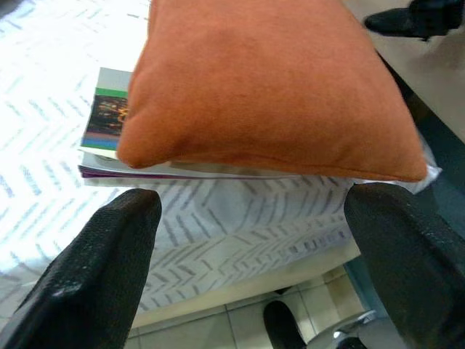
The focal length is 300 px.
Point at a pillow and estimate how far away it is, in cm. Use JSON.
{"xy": [280, 85], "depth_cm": 18.9}
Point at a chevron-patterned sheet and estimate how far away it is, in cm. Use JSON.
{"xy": [227, 232], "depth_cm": 26.7}
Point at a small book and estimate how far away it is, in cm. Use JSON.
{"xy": [100, 163], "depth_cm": 24.7}
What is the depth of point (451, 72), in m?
0.330
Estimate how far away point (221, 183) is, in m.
0.273
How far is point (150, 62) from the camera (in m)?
0.202
